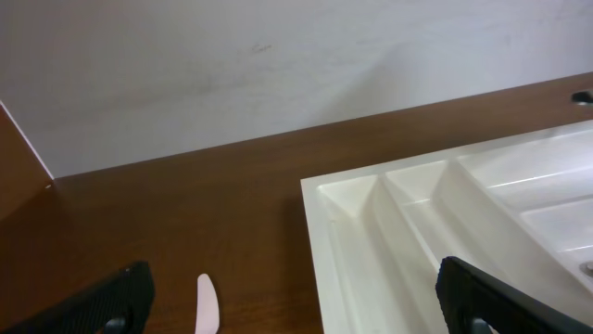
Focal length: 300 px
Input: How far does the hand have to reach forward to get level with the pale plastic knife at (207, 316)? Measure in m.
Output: That'd be 0.120m.
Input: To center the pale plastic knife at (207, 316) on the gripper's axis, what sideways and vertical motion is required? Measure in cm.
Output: Shift 8.5cm left and 17.7cm down.
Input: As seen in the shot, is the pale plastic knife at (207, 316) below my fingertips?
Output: Yes.
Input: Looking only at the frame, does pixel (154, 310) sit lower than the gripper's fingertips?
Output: Yes.
